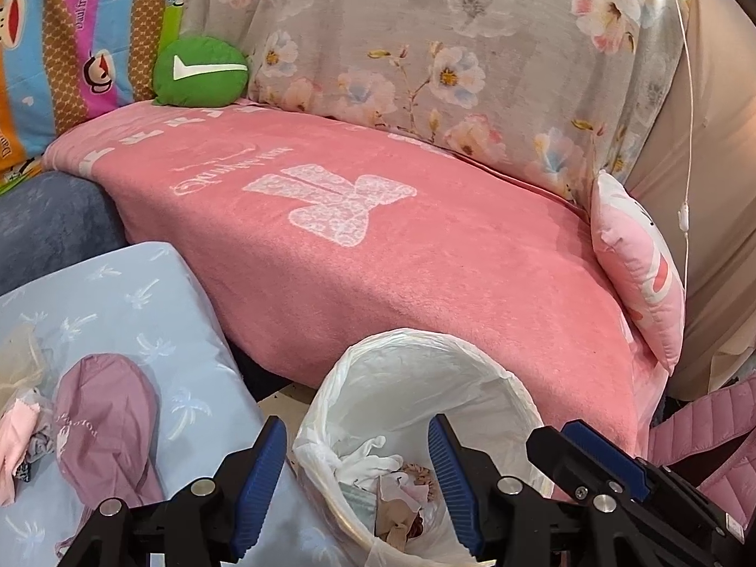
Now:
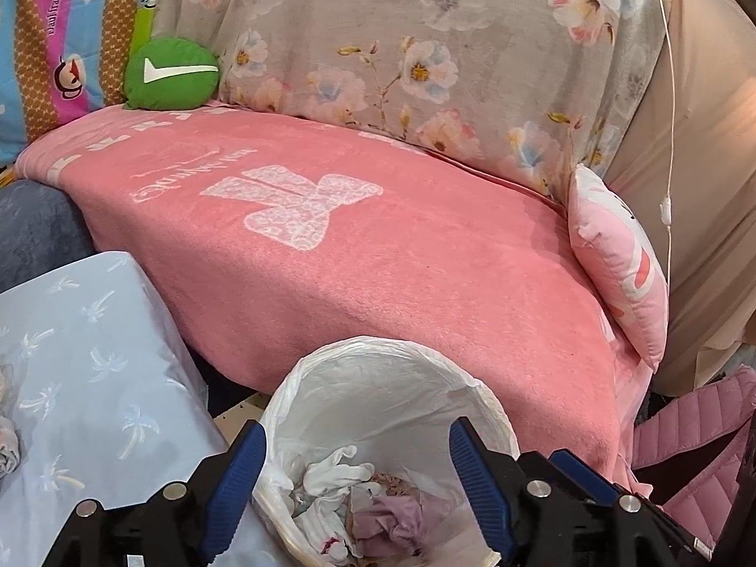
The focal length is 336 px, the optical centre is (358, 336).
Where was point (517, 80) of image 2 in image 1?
[542, 87]
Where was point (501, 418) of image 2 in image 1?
[531, 409]
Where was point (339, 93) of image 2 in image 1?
[369, 96]
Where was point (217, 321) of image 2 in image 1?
[257, 312]
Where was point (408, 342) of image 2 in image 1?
[446, 335]
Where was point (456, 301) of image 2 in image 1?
[489, 299]
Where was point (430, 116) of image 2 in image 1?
[458, 120]
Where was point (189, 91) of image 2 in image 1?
[219, 89]
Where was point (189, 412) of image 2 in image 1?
[240, 395]
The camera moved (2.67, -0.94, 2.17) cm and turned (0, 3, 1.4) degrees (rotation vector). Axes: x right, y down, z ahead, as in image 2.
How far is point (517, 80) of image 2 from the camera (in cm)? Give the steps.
Same point in image 1: (542, 87)
Lens distortion: too large to triangulate
Depth by eye ≈ 57.0 cm
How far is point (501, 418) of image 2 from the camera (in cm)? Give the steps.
Same point in image 1: (531, 409)
Lens distortion: too large to triangulate
Depth by eye ≈ 31.0 cm
